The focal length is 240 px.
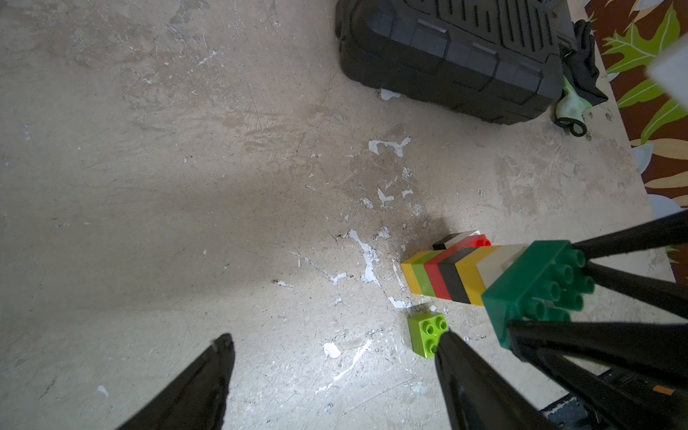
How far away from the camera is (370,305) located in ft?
0.784

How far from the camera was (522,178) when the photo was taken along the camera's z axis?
1.145 ft

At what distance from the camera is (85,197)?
0.595ft

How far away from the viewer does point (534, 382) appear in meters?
0.289

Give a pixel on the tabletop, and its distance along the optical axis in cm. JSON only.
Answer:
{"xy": [186, 186], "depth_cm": 20.5}

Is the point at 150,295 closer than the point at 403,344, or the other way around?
the point at 150,295

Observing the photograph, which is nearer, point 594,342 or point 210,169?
point 594,342

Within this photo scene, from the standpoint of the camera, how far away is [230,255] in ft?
0.677

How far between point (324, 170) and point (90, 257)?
0.638ft

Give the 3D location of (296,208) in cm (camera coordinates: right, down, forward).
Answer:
(-4.3, -0.3, 23.2)

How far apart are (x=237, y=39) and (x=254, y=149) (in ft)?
0.365

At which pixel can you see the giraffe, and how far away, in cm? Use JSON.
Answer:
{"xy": [458, 277], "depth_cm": 18.6}

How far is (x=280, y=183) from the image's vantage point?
0.760 feet

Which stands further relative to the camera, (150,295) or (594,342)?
(150,295)

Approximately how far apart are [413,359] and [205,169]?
262mm

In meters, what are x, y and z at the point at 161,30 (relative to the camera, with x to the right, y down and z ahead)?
(-0.165, -0.155, 0.222)

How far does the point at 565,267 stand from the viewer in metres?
0.128

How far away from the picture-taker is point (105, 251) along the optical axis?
0.179m

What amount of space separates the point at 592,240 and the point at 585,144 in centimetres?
42.2
